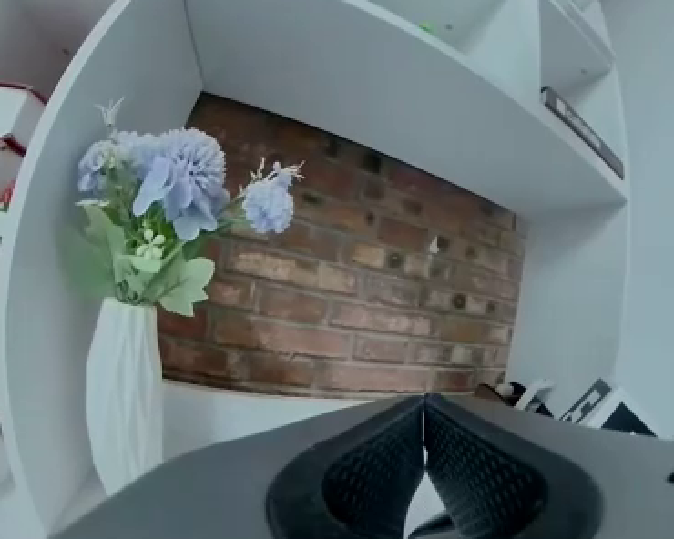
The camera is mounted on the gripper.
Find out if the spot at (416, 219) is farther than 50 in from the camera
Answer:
Nope.
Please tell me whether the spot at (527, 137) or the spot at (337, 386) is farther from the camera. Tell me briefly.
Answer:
It's the spot at (337, 386).
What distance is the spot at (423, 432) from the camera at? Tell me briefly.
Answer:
3.8 in.
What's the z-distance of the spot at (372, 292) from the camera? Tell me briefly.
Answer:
20.4 in, roughly.
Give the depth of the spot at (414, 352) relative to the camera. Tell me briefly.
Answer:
I'd say 21.1 in.
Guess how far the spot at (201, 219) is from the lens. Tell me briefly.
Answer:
Depth: 8.5 in.
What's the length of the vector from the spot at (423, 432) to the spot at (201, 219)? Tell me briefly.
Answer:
My estimate is 8.3 in.
